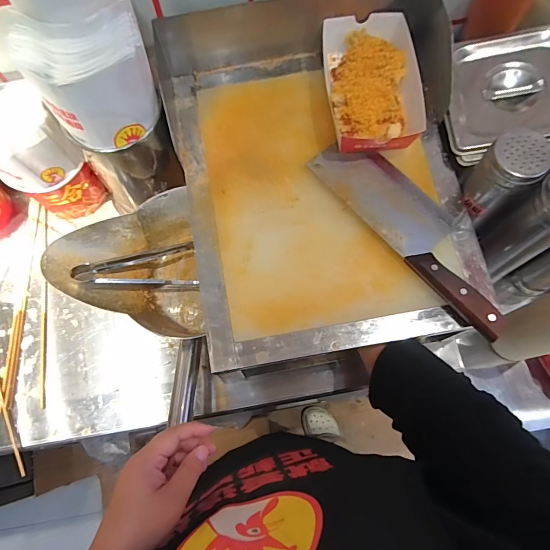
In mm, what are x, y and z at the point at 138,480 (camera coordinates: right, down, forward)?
(-112, 170, 281)

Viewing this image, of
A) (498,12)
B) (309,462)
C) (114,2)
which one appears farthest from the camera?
(498,12)

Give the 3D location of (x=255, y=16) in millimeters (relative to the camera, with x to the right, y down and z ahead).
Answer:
(-27, -335, 549)

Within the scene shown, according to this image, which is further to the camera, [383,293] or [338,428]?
[338,428]

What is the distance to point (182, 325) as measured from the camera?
0.546 meters

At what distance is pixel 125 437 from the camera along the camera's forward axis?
2.524ft

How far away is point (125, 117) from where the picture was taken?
0.443 m

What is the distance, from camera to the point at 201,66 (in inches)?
22.19

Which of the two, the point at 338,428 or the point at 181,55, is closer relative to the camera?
the point at 181,55

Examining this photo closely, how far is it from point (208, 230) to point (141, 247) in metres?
0.143

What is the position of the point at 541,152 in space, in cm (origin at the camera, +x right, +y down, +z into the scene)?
(27.8, -12.3, 41.3)

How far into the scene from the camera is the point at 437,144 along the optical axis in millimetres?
515

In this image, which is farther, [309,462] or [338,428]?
[338,428]

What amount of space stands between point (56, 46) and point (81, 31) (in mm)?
30

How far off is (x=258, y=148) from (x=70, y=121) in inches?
8.48

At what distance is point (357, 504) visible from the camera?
236 mm

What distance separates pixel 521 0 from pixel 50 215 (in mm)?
743

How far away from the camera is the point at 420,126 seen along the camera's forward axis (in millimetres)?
474

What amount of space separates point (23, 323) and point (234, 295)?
0.360m

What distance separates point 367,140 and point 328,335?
0.242 meters

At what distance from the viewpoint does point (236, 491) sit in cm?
31.9

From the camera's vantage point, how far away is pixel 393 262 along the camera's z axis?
44.2 centimetres

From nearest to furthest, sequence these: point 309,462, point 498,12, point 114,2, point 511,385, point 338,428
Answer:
point 309,462, point 114,2, point 511,385, point 498,12, point 338,428
